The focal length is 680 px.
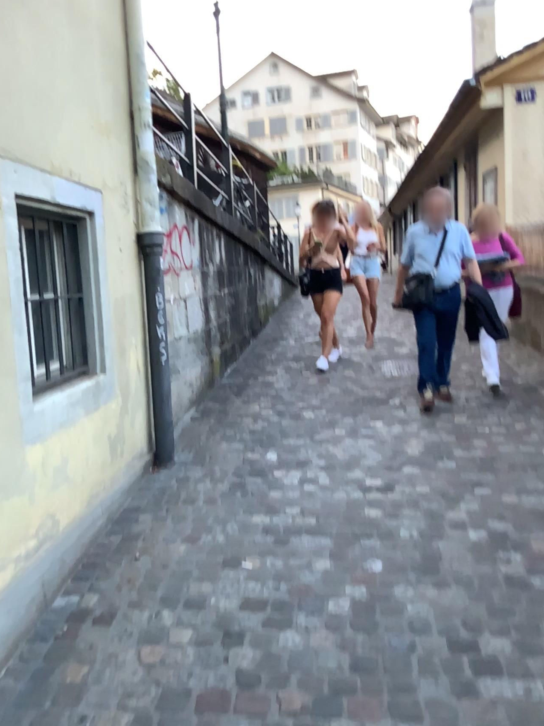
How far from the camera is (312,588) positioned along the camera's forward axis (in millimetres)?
2576

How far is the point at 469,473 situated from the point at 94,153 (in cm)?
253

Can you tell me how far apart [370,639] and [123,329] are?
2.09 metres

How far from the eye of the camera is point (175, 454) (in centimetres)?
412

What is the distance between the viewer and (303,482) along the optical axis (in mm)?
3587

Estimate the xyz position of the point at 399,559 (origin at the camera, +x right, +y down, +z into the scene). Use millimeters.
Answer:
(511, 790, 2769)

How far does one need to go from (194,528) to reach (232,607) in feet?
2.23

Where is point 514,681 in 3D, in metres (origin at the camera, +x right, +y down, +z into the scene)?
(0.72, 0.94, 2.05)

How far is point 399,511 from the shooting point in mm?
3206

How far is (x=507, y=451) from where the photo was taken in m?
3.97

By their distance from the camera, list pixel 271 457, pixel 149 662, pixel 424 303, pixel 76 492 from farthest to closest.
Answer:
pixel 424 303 → pixel 271 457 → pixel 76 492 → pixel 149 662

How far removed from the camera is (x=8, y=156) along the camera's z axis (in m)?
2.40

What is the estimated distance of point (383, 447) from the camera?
4087 mm

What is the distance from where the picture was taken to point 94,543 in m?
2.99

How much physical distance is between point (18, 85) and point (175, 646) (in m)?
2.05

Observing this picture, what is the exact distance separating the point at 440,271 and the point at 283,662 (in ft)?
11.2

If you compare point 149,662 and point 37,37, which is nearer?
point 149,662

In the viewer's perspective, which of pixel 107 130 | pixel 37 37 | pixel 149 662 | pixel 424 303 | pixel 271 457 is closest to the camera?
pixel 149 662

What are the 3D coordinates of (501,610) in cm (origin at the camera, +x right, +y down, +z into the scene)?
(79, 86, 240)

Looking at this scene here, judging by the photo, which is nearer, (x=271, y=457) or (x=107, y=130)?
(x=107, y=130)

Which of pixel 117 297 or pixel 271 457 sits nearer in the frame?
pixel 117 297

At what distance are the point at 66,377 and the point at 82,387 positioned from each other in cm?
9

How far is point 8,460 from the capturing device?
2264 millimetres
